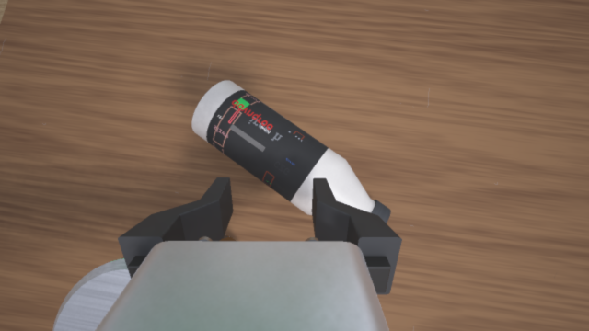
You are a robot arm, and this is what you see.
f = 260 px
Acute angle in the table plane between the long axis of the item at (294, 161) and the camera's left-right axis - 36 deg
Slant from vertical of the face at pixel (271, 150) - 81 deg
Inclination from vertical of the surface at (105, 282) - 90 deg
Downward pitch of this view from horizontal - 81 deg
